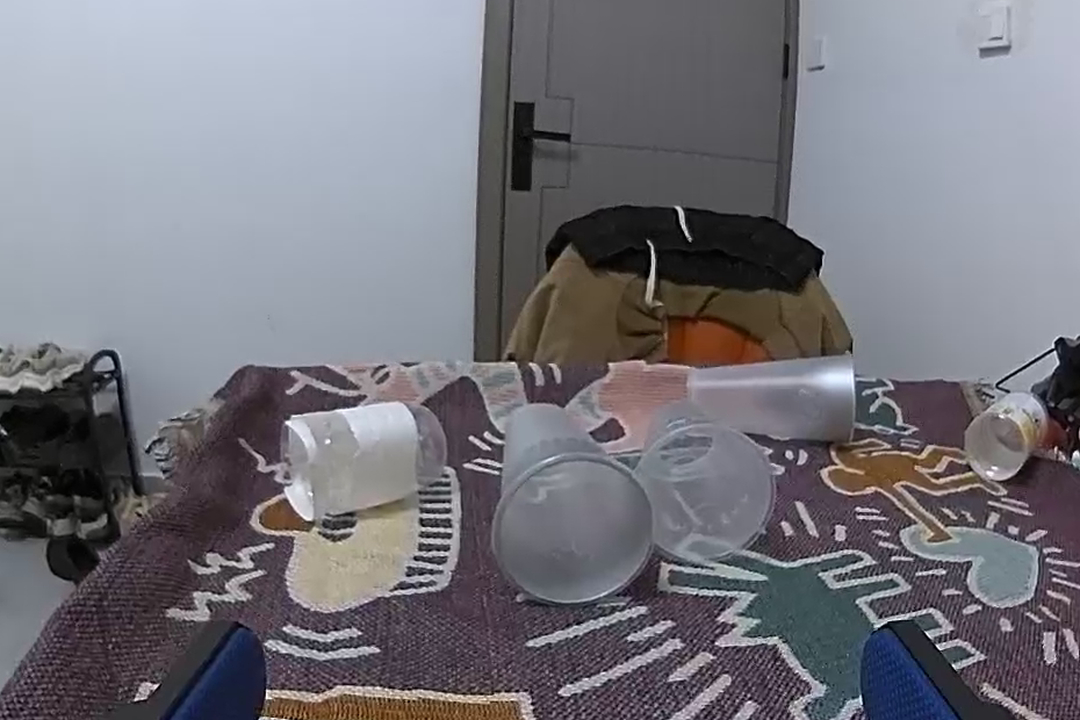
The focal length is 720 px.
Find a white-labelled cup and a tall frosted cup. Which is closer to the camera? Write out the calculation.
White-labelled cup: pixel (360, 455), depth ~ 43.6 cm
Tall frosted cup: pixel (769, 400), depth ~ 60.5 cm
Depths: 43.6 < 60.5
Answer: white-labelled cup
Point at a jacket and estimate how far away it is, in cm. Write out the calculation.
Location: (681, 295)
Endpoints: (529, 290), (820, 279)
Size in pixels = sqrt((820 - 529)**2 + (290 - 279)**2) = 291 px
Real size ~ 51.1 cm
Distance = focal length * real size / size in pixels = 720 * 51.1 / 291 = 126.4 cm
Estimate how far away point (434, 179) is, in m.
1.73
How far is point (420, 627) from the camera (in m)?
0.34
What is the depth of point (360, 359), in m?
1.85
